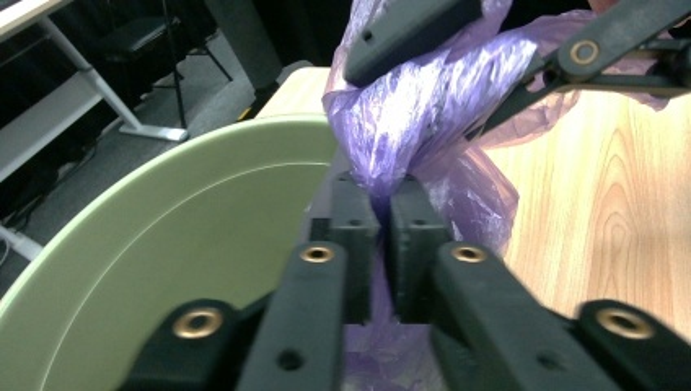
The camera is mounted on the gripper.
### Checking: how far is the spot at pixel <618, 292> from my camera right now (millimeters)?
Close to 283 mm.

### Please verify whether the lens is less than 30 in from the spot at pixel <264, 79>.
No.

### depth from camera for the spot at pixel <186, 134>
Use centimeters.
I'd estimate 176.7 cm.

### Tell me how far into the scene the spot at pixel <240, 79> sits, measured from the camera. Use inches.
It's 79.1 in away.

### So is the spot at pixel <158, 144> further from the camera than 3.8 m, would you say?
No.

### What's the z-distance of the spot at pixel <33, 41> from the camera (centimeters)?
About 154.2 cm.

